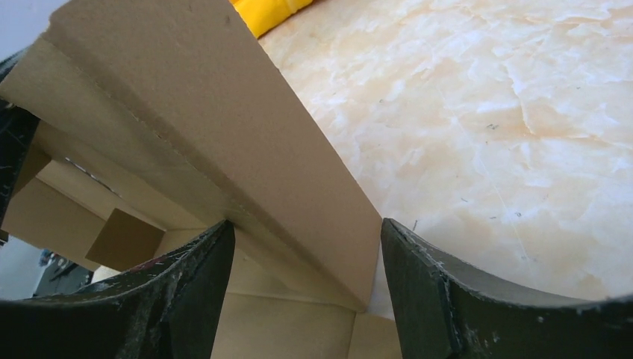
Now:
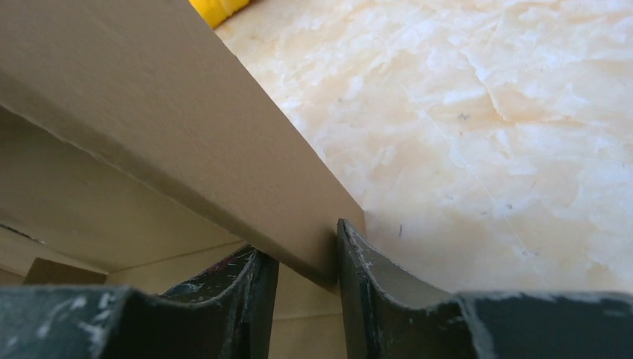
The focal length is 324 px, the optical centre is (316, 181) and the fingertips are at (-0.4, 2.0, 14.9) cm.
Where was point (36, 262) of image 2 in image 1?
[114, 212]
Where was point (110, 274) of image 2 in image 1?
[166, 232]
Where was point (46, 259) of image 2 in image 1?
[122, 210]
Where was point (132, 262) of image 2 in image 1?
[186, 226]
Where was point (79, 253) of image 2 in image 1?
[145, 211]
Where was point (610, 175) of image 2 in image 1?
[623, 195]
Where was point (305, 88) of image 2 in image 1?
[351, 87]
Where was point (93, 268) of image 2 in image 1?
[156, 225]
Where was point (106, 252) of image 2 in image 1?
[166, 214]
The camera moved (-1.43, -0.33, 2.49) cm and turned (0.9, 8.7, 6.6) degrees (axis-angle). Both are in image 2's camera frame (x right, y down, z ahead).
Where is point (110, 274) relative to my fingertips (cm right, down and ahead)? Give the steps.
In image 1: (166, 232)
Lens distortion: small, but the parallax is too slight for a reliable depth
Depth ≈ 29.0 cm
Right of the camera ≈ -18.8 cm
Down from the camera ≈ 8.4 cm
From the fingertips = (right, down, depth) − fingertips = (-18.8, 8.4, 29.0) − (-0.4, 2.0, 14.9) = (-18.4, 6.4, 14.1) cm
Between the fingers? no
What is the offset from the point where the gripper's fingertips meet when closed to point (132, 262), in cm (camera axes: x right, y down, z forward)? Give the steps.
In image 1: (186, 226)
Lens distortion: small
With the camera's turn undone = (186, 226) rotated by (-0.9, -8.7, -6.6) degrees = (131, 254)
Parallax in y = 254 − 262 = -8 px, too small to triangulate
Depth ≈ 26.9 cm
Right of the camera ≈ -15.5 cm
Down from the camera ≈ 6.8 cm
From the fingertips = (right, down, depth) − fingertips = (-15.5, 6.8, 26.9) − (-0.4, 2.0, 14.9) = (-15.1, 4.8, 12.0) cm
Between the fingers? no
